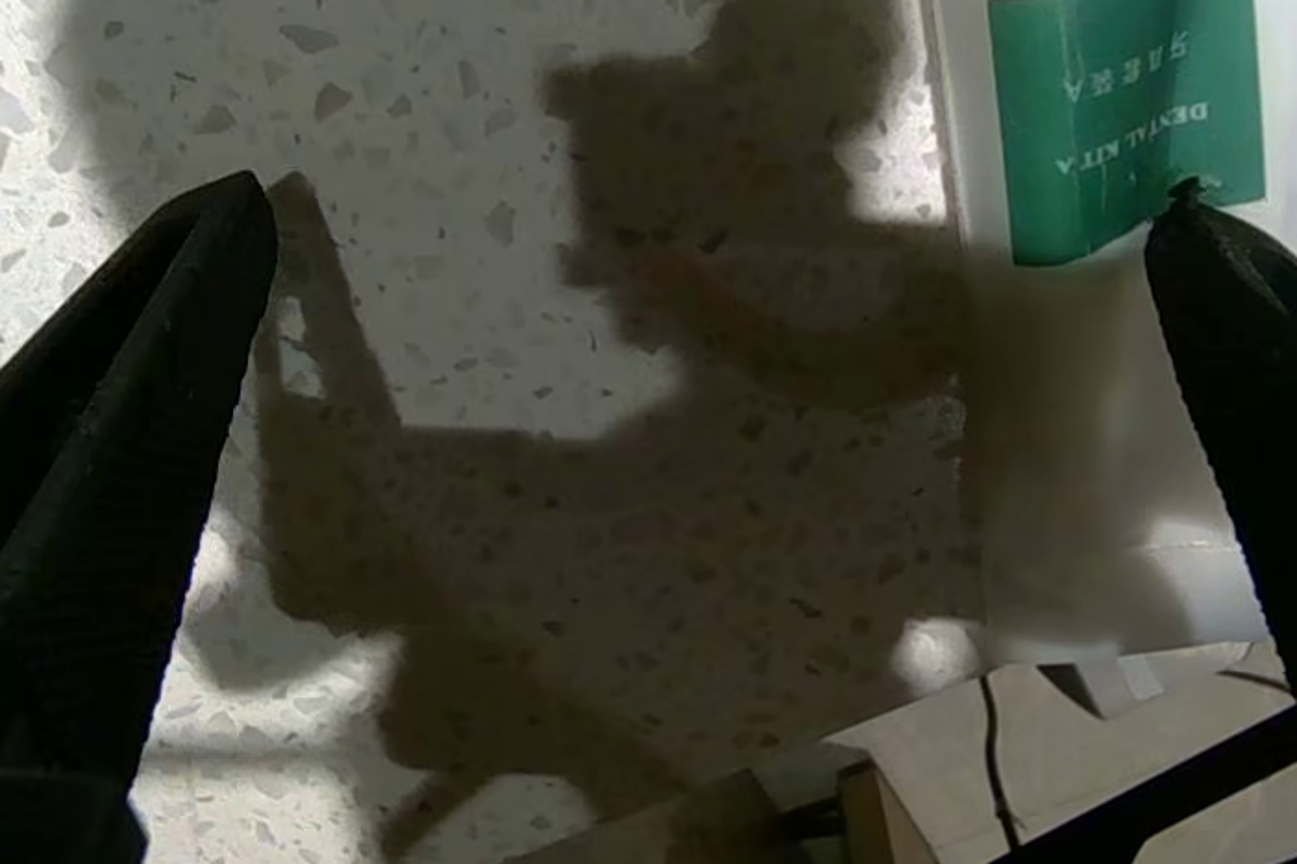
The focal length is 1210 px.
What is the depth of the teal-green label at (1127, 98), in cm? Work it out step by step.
True span: about 2.7 cm
Endpoints: (999, 111), (1259, 86)
Span in pixels = sqrt((1259 - 999)^2 + (111 - 86)^2) = 261 px
Depth = focal length * true span / span in pixels = 1210 * 2.7 / 261 = 12.5 cm
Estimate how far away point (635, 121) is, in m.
0.132
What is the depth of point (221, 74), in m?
0.132
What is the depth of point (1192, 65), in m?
0.122
